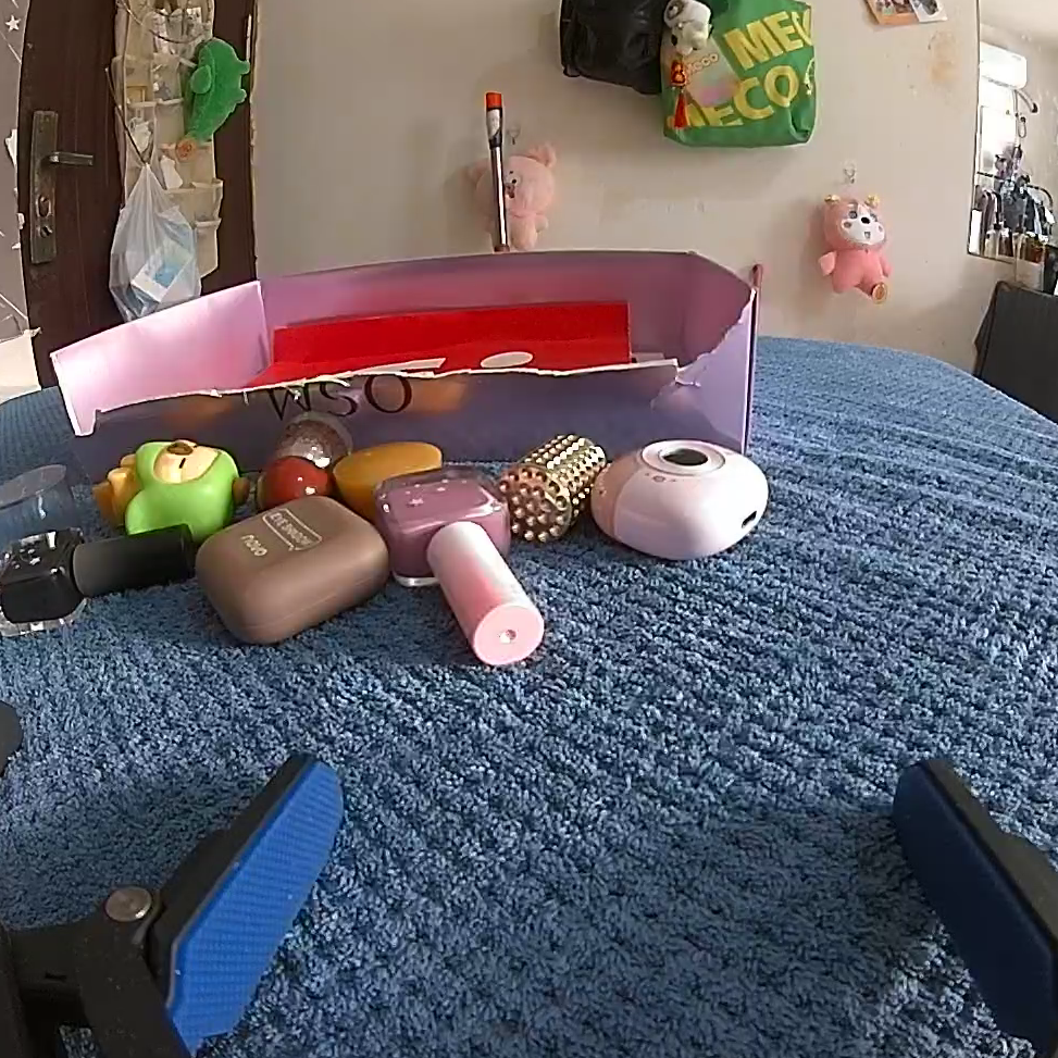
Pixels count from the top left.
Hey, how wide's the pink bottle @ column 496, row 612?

approx. 15 mm

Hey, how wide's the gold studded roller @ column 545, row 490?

approx. 24 mm

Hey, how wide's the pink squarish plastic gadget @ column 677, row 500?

approx. 50 mm

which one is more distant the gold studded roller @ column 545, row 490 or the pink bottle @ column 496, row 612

the gold studded roller

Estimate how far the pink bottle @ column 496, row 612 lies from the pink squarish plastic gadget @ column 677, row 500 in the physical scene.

approx. 63 mm

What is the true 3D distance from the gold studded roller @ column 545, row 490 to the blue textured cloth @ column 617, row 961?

approx. 131 mm

